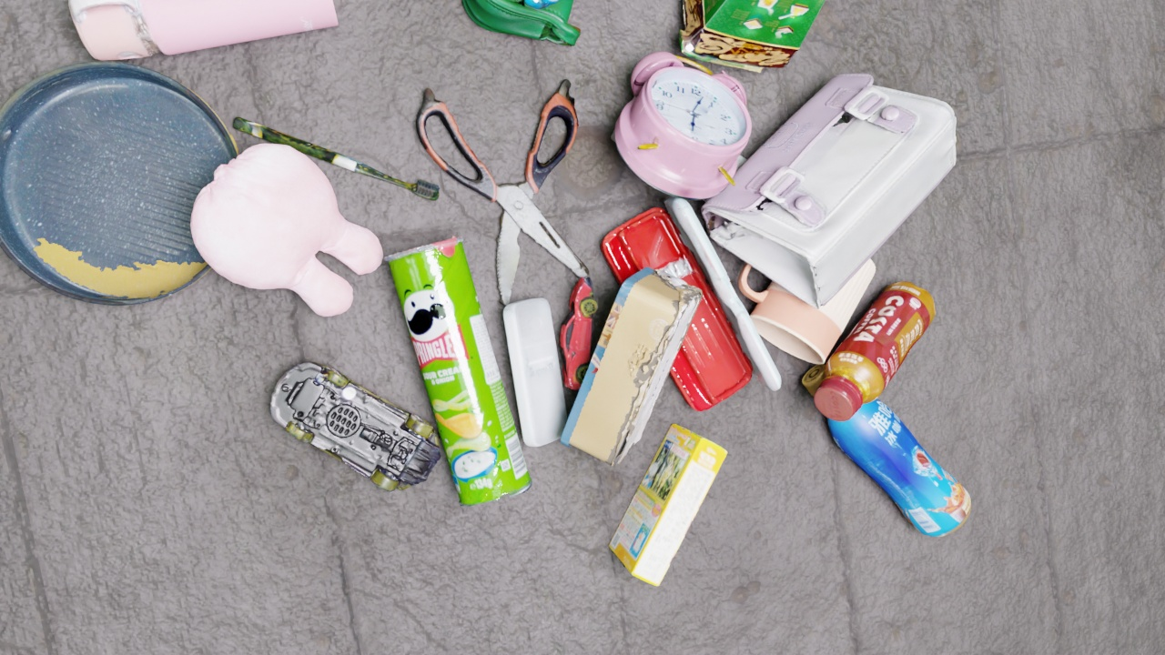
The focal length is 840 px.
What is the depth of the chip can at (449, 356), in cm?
75.0
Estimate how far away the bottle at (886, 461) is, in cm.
85.2
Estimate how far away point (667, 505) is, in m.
0.775
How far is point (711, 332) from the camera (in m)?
0.734
